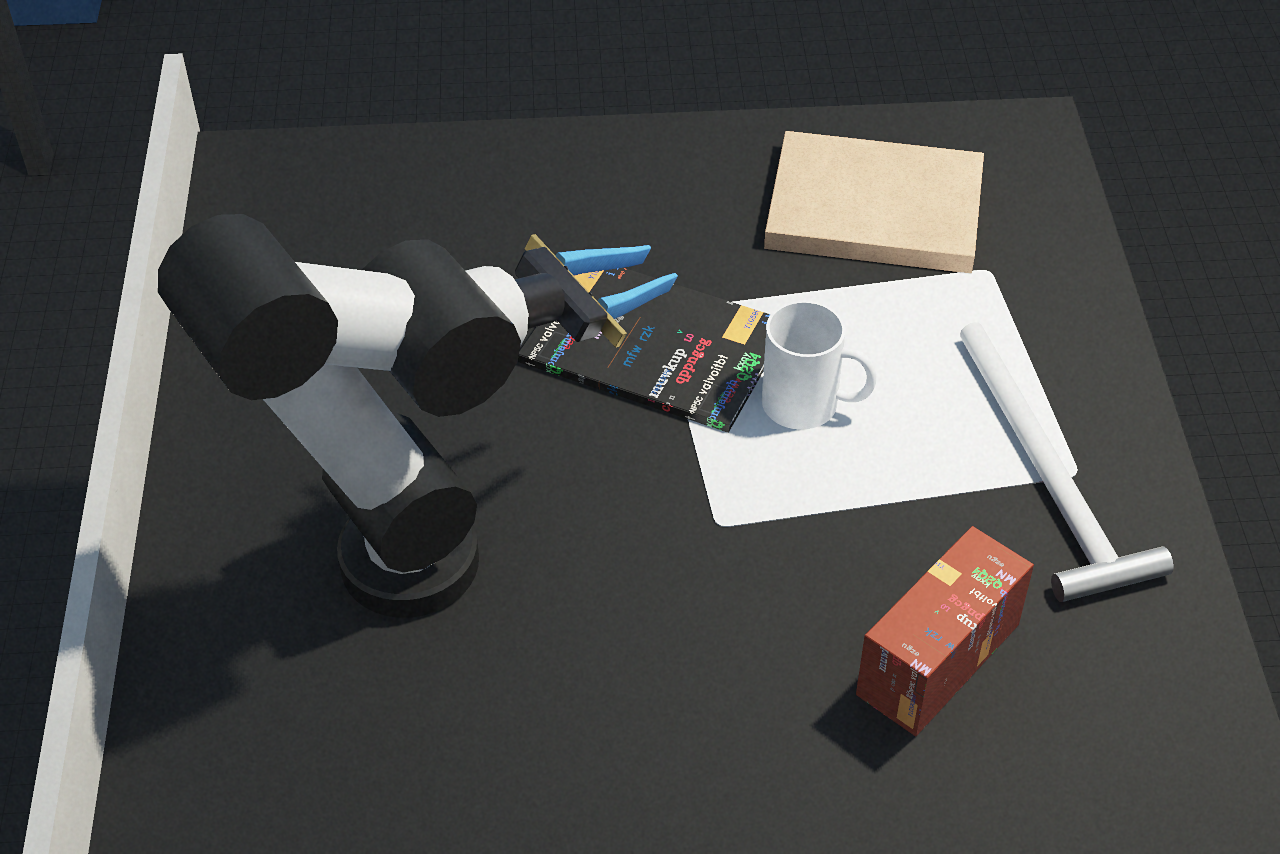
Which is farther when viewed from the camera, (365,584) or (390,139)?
(390,139)

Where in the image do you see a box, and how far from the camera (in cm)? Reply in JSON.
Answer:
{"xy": [943, 630], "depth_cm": 160.2}

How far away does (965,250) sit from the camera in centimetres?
200.7

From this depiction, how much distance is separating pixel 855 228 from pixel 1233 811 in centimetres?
74.7

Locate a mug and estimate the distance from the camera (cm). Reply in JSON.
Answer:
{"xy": [804, 377], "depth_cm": 181.8}

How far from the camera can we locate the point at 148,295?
189.0 centimetres

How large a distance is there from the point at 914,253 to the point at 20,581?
1.593 m

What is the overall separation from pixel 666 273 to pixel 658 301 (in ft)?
0.193

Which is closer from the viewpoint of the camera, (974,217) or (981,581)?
(981,581)

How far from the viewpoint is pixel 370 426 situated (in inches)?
61.13

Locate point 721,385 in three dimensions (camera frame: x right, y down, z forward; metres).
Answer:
(0.082, -0.042, 1.898)

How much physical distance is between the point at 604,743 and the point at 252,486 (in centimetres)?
45.3

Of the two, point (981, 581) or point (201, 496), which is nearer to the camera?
point (981, 581)

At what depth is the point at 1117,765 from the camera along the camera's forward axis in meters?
1.620

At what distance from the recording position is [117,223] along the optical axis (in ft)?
11.304

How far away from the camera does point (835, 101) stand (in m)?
3.671

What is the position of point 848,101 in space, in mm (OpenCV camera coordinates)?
(407, -635, 3671)

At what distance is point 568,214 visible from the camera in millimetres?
2089

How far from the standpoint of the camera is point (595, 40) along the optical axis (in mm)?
3803
